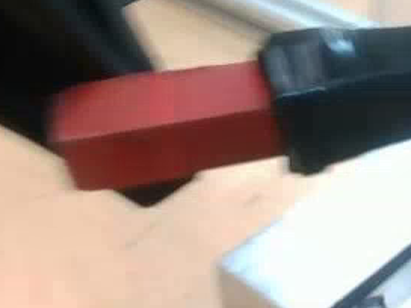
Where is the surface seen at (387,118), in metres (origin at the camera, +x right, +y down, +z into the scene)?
(0.042, -0.008, 0.210)

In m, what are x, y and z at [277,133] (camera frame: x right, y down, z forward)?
(0.016, -0.005, 0.207)

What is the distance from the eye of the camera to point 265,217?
45.8 centimetres

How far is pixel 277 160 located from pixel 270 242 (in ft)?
0.427

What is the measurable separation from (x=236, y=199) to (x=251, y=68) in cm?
26.4

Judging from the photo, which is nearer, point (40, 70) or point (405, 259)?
point (40, 70)

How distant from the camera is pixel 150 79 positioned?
216mm

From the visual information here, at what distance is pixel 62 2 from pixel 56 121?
0.029 m

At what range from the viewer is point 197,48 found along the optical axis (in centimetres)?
59.6

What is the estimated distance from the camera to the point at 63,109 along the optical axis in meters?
0.220

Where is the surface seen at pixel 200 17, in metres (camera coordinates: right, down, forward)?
(-0.003, -0.092, 0.627)

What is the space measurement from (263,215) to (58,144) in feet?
0.836

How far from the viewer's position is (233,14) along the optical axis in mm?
600

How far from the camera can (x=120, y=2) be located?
0.760ft

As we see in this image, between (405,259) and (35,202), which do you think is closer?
(405,259)

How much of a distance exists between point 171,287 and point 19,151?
0.146m

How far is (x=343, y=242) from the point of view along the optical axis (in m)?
0.364

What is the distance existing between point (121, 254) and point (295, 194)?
93 millimetres

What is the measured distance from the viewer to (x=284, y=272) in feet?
1.161

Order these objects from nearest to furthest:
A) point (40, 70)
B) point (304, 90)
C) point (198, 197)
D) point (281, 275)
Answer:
point (304, 90), point (40, 70), point (281, 275), point (198, 197)

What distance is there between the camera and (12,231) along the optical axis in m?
0.473

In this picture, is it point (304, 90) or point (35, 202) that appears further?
point (35, 202)

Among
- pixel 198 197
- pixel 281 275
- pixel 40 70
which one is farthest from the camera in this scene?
pixel 198 197
